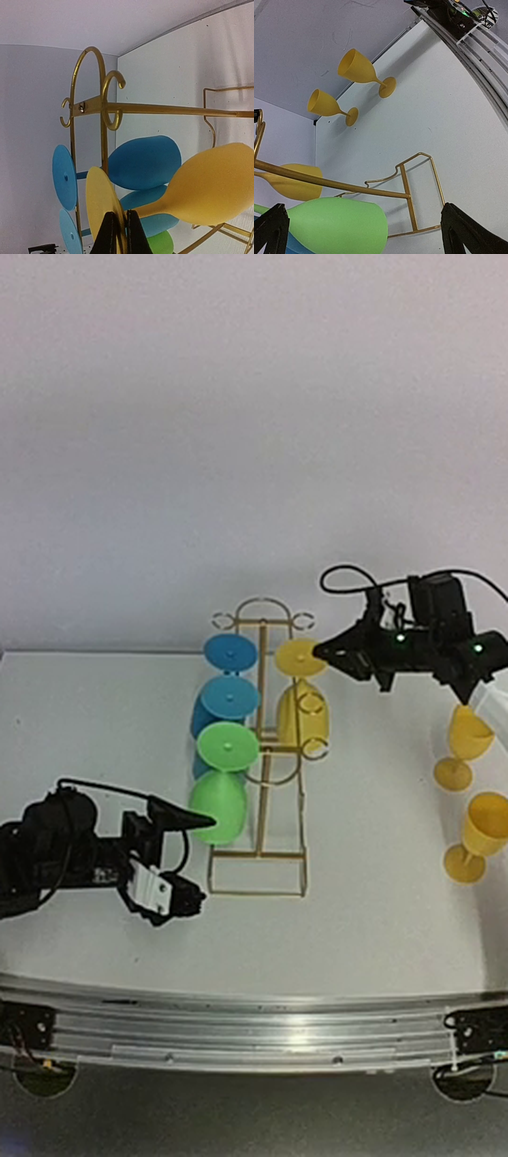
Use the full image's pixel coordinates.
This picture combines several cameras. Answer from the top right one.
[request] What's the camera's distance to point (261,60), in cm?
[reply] About 59.4 cm.
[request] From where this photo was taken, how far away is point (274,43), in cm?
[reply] 55.7 cm or so.
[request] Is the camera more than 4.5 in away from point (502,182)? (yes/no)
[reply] yes
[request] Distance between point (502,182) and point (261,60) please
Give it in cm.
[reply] 86.4 cm
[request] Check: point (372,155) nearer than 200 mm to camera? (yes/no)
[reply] no
